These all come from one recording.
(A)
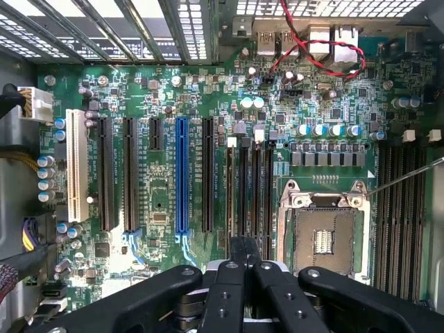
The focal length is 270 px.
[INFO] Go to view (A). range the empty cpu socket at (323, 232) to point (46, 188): 227 mm
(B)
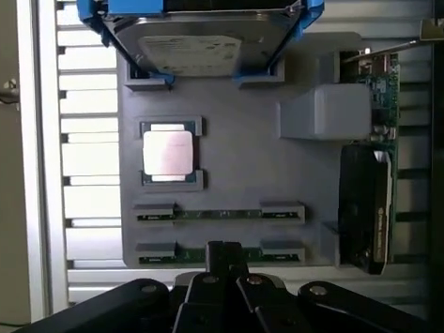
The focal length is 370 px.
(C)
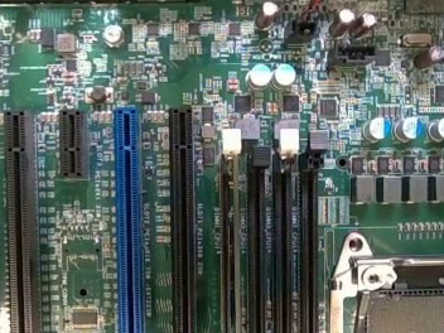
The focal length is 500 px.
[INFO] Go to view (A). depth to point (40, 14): 144 mm
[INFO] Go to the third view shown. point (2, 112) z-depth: 193 mm
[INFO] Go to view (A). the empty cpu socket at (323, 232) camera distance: 226 mm
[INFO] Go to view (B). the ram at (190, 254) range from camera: 327 mm
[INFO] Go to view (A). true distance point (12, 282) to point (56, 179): 89 mm
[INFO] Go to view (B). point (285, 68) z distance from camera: 324 mm
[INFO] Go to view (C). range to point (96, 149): 195 mm
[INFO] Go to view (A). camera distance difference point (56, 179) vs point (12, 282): 68 mm
